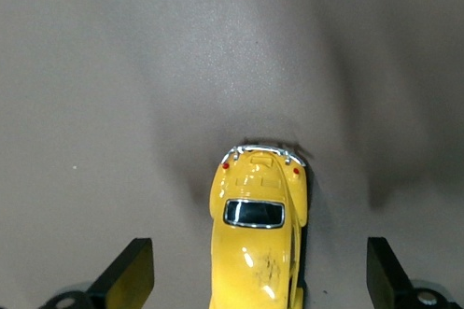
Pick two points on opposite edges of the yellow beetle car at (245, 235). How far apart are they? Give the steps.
Real size ~ 3.8 cm
Endpoints: (212, 235), (300, 236)
Apparent size = sqrt((300 - 212)**2 + (236 - 235)**2) = 88 px
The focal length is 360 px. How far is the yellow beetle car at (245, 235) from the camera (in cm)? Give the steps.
Distance = focal length * real size / apparent size = 360 * 3.8 / 88 = 15.5 cm
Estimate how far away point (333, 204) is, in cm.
17.9
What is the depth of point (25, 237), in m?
0.200
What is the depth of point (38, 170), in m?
0.191
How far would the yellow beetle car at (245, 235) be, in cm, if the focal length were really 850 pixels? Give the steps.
Distance = focal length * real size / apparent size = 850 * 3.8 / 88 = 36.7 cm
